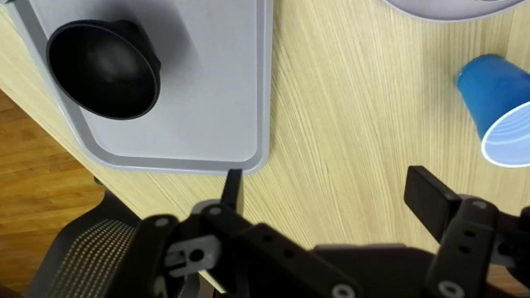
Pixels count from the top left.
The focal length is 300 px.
Could you tell me whether the black bowl would fit into a gap 3 inches wide? No.
The grey tray and the blue cup: which of them is farther from the lens? The grey tray.
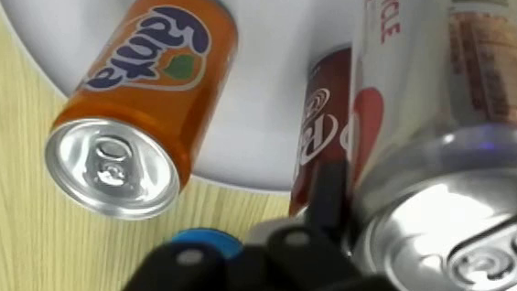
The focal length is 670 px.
Could you tell me whether the orange Fanta can would fit into a gap 1.6 inches wide? No.
